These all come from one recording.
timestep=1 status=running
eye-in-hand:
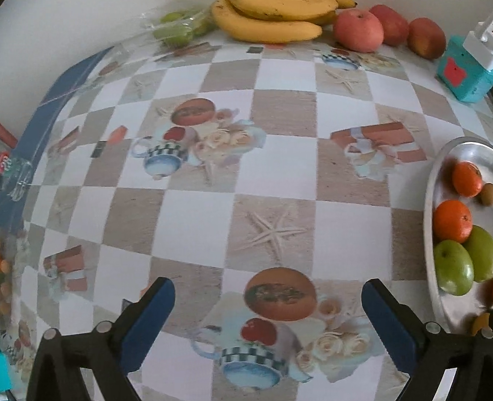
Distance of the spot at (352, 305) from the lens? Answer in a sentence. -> I'd say 13.8 cm.
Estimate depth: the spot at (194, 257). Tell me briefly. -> About 16.9 cm.
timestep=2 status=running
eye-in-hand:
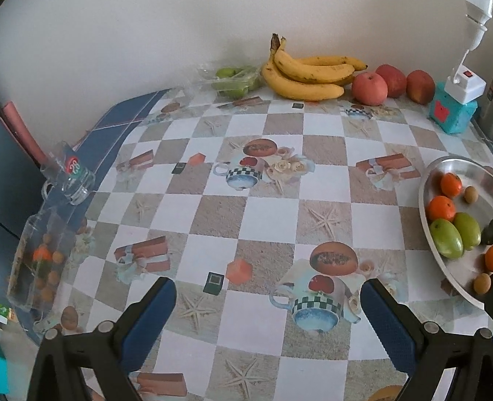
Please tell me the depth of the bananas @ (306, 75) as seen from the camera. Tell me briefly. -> Somewhere near 36.2 cm.
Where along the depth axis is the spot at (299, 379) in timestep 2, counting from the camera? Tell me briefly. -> Approximately 15.6 cm.
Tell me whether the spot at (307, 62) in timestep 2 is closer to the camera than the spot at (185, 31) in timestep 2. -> Yes
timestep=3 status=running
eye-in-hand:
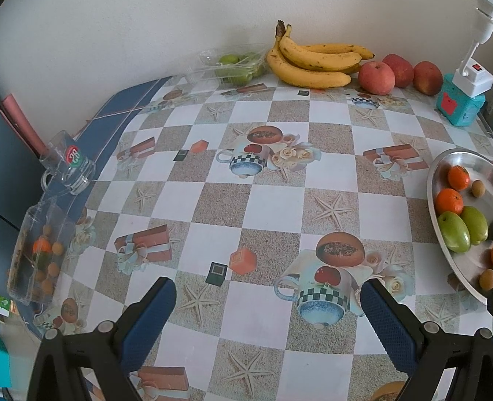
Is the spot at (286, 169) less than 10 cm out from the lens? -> No
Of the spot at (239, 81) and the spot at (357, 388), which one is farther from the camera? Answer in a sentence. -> That would be the spot at (239, 81).
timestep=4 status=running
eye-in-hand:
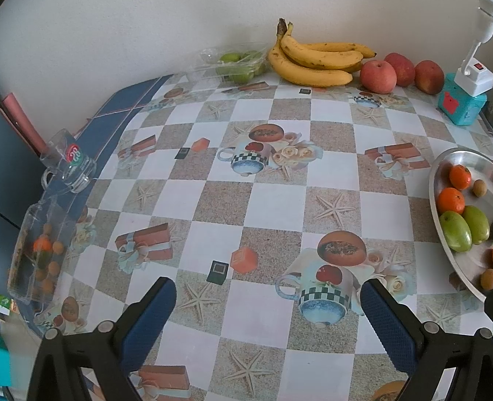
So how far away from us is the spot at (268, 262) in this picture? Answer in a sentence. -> It's 22.2 cm away.
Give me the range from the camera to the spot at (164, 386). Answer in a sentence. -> The camera is 16.6 cm from the spot at (164, 386).
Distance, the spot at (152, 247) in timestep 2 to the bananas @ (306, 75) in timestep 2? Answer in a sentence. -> It comes to 38.3 cm.
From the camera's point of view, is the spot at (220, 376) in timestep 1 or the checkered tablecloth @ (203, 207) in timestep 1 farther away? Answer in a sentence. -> The more distant is the checkered tablecloth @ (203, 207) in timestep 1.
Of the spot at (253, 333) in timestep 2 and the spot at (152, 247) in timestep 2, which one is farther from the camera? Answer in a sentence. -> The spot at (152, 247) in timestep 2, it's more distant.
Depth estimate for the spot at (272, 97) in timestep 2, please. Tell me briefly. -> 42.5 cm, roughly.
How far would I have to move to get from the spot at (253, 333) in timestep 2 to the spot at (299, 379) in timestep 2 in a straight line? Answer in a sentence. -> I get 6.6 cm.
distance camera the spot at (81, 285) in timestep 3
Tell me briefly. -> Around 25.2 cm.
